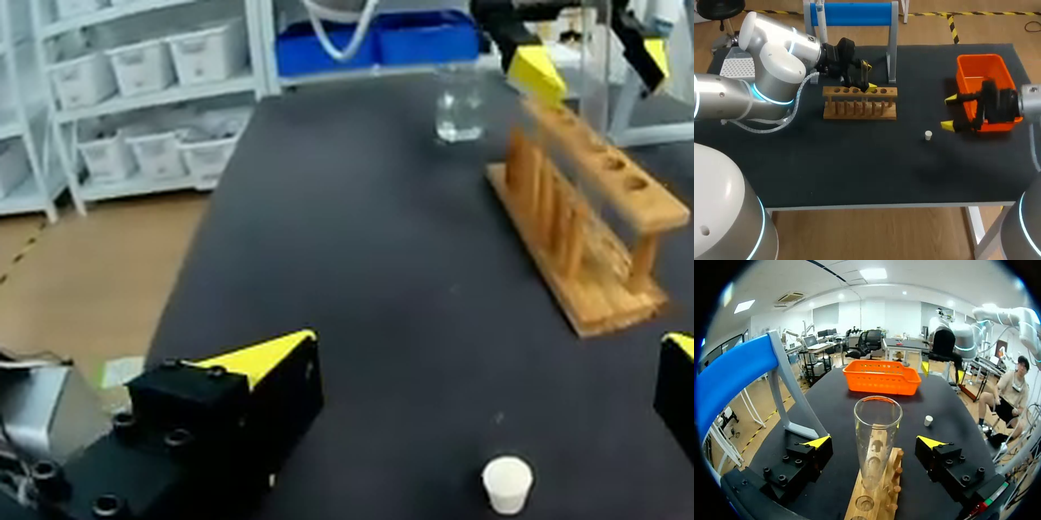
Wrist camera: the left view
more distant of the surface at (685, 51) / the stopper at (506, 485) = surface at (685, 51)
nearest pick (the surface at (541, 436), the surface at (216, 167)) = surface at (541, 436)
nearer the camera, the surface at (454, 162) or the surface at (164, 46) = surface at (454, 162)
